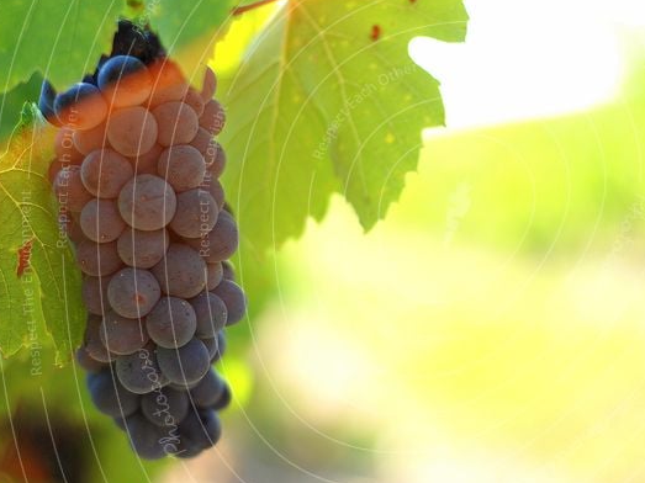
Guess how far the bunch of grapes at (x=147, y=243) is from the lens. I need it in inches. Digits only.
15.2

How far away does the green vine leaf at (x=342, y=85) sit from the point where this was shot in inches? Digits only.
17.5

Let me know the length of the bunch of grapes at (x=147, y=243). I need it in inches. Digits only.
4.8

